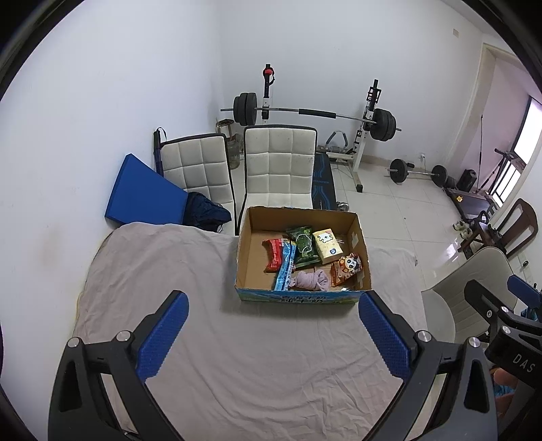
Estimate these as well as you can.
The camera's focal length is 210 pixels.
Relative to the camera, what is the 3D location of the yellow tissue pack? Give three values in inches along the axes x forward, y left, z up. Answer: 22.8, -6.2, -2.1
